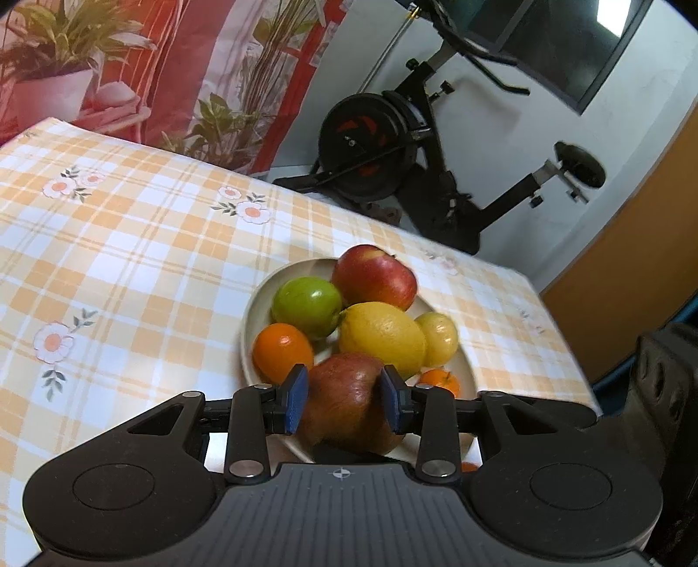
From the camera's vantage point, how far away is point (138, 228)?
23.7 centimetres

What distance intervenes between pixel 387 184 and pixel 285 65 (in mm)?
689

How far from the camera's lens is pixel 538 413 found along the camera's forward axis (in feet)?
0.255

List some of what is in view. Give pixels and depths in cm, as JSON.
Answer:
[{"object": "black exercise bike", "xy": [393, 144], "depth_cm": 114.8}, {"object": "big brownish-red apple", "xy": [347, 404], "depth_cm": 14.7}]

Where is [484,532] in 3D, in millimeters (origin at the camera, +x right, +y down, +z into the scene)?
(24, 40, 40)

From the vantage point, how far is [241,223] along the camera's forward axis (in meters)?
0.304

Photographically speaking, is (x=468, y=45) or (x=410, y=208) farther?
(x=410, y=208)

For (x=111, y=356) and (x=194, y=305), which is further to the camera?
(x=194, y=305)

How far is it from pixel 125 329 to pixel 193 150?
62.4 cm

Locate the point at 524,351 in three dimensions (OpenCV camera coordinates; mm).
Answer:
(245, 76, 384)

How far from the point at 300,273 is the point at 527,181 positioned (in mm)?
1013

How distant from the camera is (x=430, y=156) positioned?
1.112 metres

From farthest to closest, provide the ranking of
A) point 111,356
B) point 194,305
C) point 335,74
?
point 335,74, point 194,305, point 111,356

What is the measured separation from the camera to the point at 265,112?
0.749 metres

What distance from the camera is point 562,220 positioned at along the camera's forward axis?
1.107m

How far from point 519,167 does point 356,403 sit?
4.496 feet

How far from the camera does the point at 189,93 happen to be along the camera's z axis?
515 millimetres

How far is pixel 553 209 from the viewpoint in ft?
3.661
